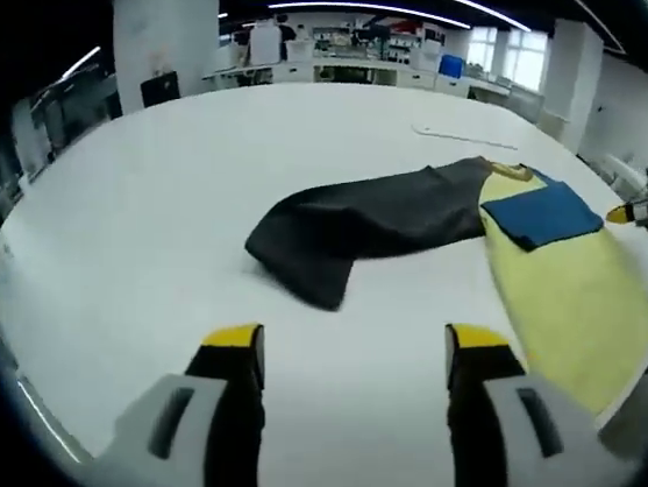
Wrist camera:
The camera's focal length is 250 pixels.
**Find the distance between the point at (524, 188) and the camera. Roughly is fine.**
30 centimeters

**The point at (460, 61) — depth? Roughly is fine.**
176 centimeters

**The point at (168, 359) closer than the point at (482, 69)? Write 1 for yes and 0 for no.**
1

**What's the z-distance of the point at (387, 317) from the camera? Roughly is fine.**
18 centimeters

